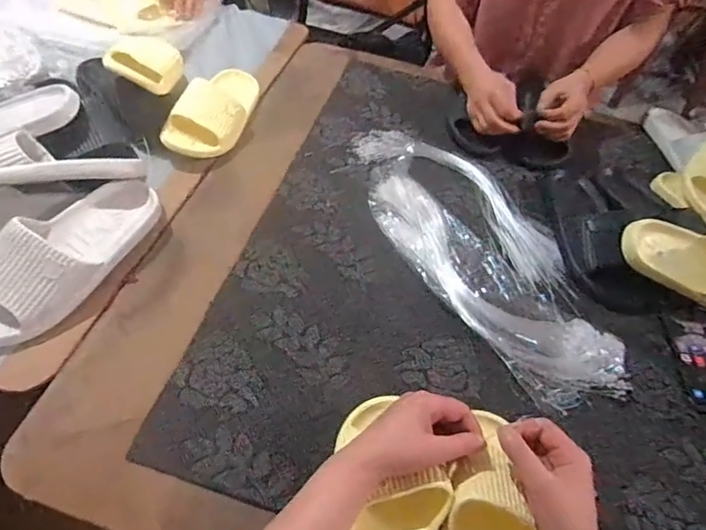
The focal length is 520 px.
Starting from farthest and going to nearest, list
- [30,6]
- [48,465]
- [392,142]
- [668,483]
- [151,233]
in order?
[30,6], [392,142], [151,233], [668,483], [48,465]

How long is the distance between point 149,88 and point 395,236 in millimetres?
437

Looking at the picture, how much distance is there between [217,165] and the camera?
832mm

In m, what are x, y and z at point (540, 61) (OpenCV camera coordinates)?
(0.381, -0.413, 1.082)

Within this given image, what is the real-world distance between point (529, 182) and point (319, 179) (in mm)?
358

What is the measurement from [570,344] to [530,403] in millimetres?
99

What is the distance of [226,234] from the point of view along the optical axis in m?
0.74

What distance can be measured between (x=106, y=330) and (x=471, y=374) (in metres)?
0.45

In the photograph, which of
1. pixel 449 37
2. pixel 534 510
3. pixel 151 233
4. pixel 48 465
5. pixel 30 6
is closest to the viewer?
pixel 534 510

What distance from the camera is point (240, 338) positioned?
0.62 m

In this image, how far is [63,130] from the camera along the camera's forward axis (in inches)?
28.98

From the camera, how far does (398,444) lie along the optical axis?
1.619 feet

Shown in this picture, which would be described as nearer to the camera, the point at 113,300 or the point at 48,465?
the point at 48,465

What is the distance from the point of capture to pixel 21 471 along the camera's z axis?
505 mm

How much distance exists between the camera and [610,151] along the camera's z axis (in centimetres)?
100.2

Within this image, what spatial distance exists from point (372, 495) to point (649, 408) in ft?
1.22

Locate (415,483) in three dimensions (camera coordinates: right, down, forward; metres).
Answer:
(0.058, 0.204, 0.492)

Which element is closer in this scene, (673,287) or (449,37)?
(673,287)

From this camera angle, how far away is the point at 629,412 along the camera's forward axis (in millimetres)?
631

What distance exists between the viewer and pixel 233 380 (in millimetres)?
589

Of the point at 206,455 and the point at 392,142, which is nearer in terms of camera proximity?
the point at 206,455

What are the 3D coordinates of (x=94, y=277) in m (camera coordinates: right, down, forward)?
(-0.311, 0.015, 0.612)

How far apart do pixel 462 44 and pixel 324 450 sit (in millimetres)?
770
